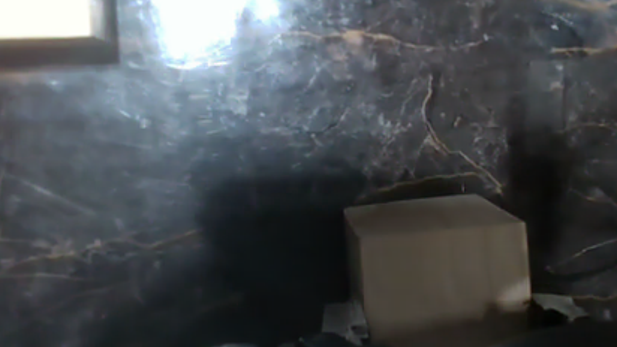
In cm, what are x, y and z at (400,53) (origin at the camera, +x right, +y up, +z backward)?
(3.3, 4.3, -24.2)

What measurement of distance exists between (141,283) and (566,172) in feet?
0.533

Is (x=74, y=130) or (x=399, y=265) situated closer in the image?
(x=399, y=265)

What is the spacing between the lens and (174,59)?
232 millimetres

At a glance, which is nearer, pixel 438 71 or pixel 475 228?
pixel 475 228

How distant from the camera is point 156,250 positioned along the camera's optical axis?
0.786ft

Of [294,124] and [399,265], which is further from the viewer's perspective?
[294,124]

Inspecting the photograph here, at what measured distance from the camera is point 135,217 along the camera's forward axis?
237 millimetres

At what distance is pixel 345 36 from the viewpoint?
23.9cm

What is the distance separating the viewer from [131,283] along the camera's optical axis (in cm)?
24.0

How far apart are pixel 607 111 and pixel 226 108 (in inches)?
5.64

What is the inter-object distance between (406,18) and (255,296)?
114mm

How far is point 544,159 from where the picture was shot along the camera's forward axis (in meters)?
0.254

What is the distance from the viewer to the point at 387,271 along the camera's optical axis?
179 millimetres

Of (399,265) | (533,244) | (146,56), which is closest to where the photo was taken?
(399,265)

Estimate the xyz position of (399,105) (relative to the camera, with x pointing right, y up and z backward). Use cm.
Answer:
(3.3, 2.5, -24.4)

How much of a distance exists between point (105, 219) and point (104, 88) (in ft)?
0.146

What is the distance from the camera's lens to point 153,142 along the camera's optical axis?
23.5cm

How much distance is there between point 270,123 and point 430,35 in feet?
0.217

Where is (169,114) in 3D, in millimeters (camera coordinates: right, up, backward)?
(-48, 20, -234)

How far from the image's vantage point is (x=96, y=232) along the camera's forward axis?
236 mm

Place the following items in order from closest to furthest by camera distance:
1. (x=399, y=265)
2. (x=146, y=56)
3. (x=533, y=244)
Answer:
(x=399, y=265)
(x=146, y=56)
(x=533, y=244)

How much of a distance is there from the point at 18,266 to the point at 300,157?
103mm
